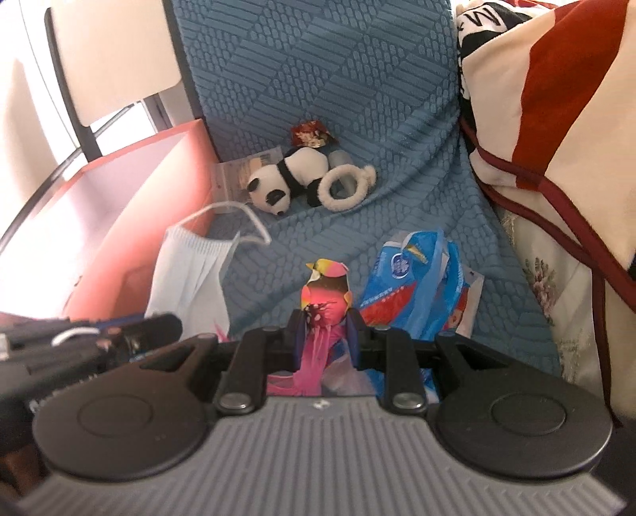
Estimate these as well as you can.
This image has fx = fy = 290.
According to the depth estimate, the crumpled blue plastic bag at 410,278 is 23.7 centimetres from the camera.
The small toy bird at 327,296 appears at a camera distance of 14.8 centimetres.
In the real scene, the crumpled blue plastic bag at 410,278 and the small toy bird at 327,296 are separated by 11.4 centimetres, point to point.
